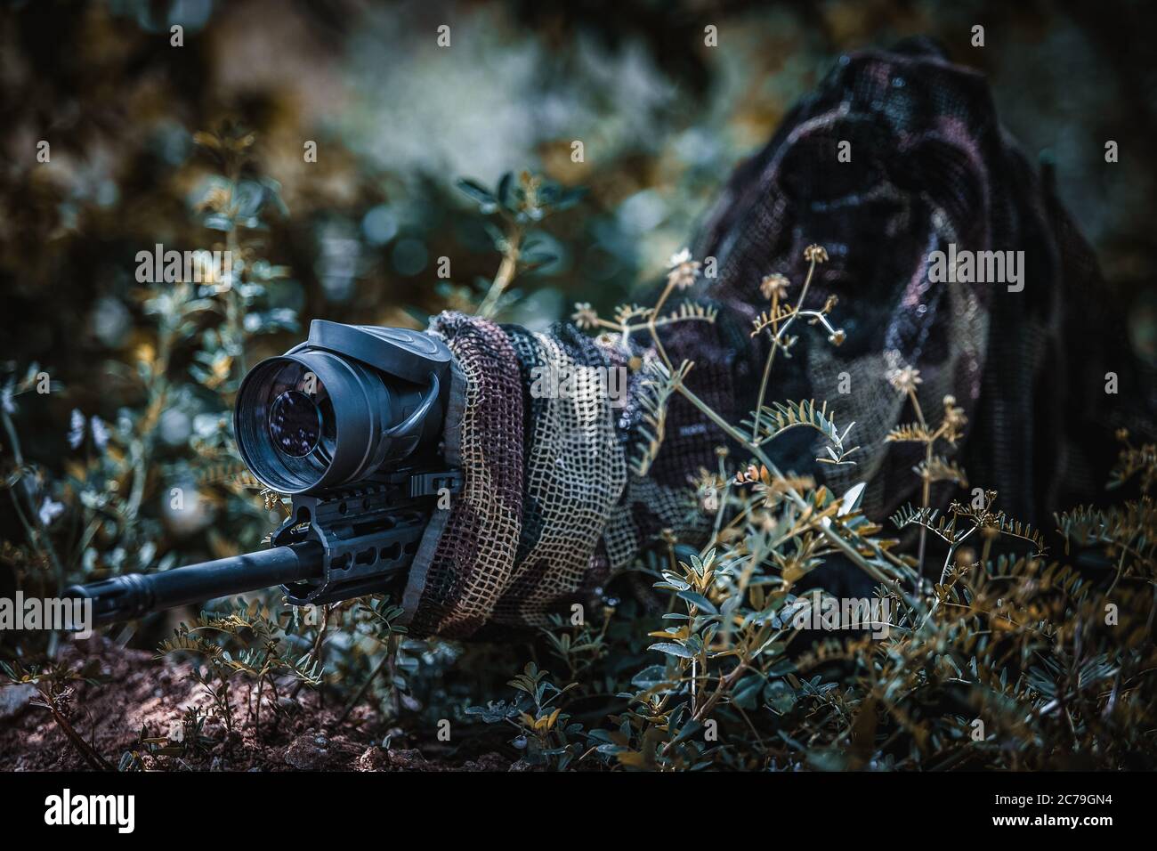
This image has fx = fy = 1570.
Question: Distance of the rifle barrel from the lens, in millimetres?
Answer: Roughly 672 mm.

Question: How much jaw opening does the rifle barrel require, in millimetres?
Answer: 15 mm

